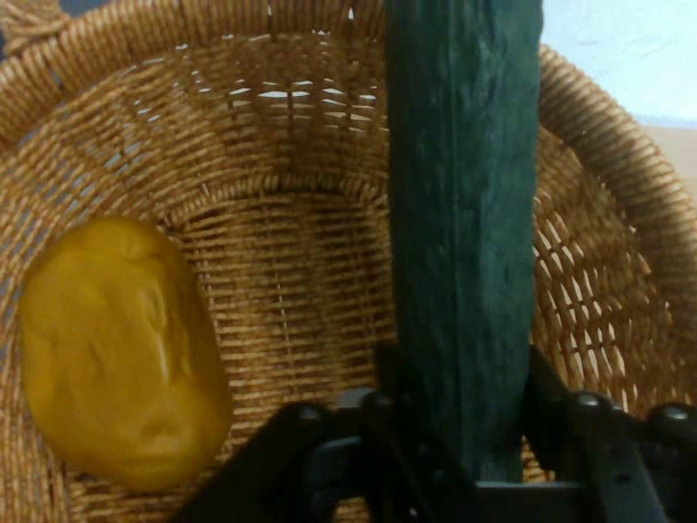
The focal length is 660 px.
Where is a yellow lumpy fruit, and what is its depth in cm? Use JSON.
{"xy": [120, 349], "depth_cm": 20.1}
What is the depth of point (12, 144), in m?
0.217
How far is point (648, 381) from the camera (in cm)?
20.2
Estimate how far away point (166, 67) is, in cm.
22.0
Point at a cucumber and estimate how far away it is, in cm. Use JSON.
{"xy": [463, 218], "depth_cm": 13.5}
